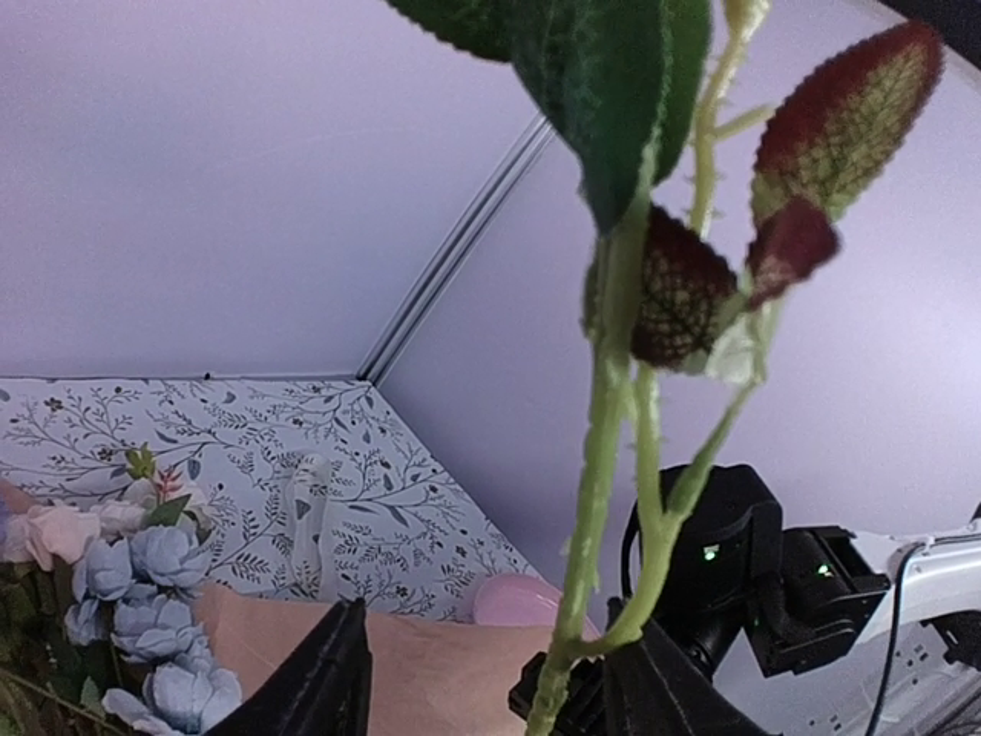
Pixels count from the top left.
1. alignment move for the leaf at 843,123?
5.7 cm right, then 9.4 cm up
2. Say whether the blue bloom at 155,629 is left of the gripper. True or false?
true
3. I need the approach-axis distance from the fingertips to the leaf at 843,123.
1.3 cm
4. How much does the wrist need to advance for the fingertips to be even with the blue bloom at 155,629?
7.4 cm
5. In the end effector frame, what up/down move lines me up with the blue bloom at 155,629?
14.3 cm down
